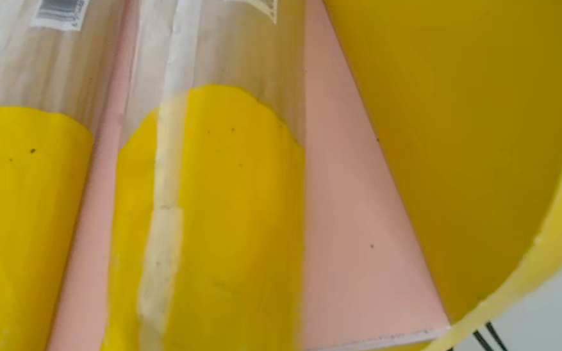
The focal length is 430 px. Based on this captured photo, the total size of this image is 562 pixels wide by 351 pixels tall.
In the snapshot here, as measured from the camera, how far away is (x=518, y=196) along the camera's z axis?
4.21 inches

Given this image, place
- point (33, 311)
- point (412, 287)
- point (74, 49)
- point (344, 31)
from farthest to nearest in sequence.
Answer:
point (344, 31)
point (74, 49)
point (412, 287)
point (33, 311)

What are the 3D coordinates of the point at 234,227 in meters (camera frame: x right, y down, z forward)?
(-0.014, 0.014, 0.123)

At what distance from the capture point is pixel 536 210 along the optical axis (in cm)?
10.2

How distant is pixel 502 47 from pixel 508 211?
0.114 feet

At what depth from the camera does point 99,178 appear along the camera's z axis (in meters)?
0.177

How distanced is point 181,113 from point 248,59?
1.31 inches

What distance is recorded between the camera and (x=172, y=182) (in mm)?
127

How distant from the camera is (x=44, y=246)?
0.143 metres

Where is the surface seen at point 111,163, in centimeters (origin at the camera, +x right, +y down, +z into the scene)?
(-7.6, -0.5, 18.1)

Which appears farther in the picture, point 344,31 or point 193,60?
point 344,31

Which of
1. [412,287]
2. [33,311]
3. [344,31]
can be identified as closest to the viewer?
[33,311]

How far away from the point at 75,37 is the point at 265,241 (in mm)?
132

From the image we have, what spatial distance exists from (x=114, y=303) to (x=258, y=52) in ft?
0.317

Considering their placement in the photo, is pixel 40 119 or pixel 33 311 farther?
pixel 40 119

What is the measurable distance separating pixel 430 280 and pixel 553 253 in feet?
0.173

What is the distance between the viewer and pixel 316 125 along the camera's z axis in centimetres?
19.1

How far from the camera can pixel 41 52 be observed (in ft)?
0.574

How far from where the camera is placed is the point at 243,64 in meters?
0.154

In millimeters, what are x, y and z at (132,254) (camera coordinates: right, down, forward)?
(-44, 22, 119)

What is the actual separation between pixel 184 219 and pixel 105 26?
12.6 cm

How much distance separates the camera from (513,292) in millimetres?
126

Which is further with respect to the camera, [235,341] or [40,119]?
[40,119]
